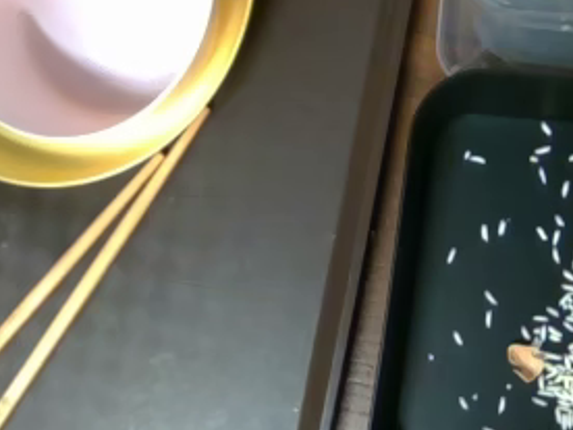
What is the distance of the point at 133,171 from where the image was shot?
311 millimetres

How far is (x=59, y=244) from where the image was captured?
12.54 inches

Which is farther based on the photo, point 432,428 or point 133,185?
point 133,185

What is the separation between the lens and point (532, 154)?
27.8 cm

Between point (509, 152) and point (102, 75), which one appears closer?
point (509, 152)

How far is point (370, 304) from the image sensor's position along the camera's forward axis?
0.29 metres

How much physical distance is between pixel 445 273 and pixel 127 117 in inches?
6.07

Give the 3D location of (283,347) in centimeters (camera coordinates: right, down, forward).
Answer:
(-0.1, 5.9, 29.7)

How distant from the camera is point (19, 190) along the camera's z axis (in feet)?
1.06

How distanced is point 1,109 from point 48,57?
0.03 m

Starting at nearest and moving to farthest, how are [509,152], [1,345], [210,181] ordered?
1. [509,152]
2. [210,181]
3. [1,345]

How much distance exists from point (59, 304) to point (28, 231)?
3.8 centimetres

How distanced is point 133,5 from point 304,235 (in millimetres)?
129

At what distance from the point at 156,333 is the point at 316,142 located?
0.373ft

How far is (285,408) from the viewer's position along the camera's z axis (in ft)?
0.97

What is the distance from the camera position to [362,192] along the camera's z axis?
290 mm

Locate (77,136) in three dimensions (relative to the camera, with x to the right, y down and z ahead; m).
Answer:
(-0.093, -0.035, 0.301)

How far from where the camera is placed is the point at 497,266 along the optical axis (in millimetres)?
280

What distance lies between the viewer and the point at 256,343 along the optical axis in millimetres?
300

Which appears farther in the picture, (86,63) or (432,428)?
(86,63)

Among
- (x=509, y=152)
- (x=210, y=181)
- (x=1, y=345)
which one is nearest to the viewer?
(x=509, y=152)

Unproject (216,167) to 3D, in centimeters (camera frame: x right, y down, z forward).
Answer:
(-3.1, -2.1, 30.3)

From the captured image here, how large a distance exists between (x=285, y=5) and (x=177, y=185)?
0.09m
